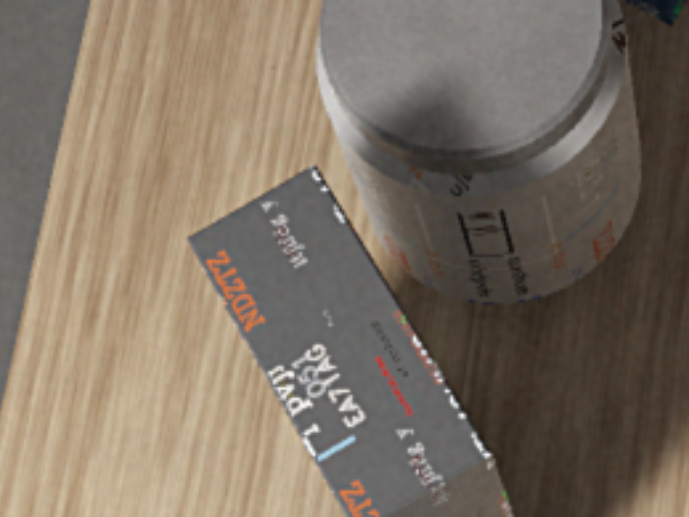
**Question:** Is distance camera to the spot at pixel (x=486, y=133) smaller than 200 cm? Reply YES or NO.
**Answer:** YES.

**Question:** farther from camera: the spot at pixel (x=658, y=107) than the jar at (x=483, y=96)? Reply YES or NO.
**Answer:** YES.

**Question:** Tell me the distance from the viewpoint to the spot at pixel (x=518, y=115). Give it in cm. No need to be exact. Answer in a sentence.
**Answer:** The estimated depth of the spot at pixel (x=518, y=115) from the camera is 75 cm.

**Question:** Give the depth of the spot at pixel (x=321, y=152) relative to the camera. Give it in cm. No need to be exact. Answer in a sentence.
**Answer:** The spot at pixel (x=321, y=152) sits 88 cm from the camera.

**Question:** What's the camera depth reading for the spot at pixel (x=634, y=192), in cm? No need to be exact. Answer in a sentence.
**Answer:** The spot at pixel (x=634, y=192) has a depth from the camera of 84 cm.

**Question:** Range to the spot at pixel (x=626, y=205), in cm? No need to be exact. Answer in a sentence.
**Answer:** The z-distance from the camera to the spot at pixel (x=626, y=205) is 84 cm.

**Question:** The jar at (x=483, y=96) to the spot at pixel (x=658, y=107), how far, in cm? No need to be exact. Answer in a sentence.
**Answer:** The estimated distance from the spot at pixel (x=658, y=107) to the jar at (x=483, y=96) is 13 cm.

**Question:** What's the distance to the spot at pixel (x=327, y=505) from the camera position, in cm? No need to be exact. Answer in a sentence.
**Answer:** The photo places the spot at pixel (x=327, y=505) at a depth of 84 cm.

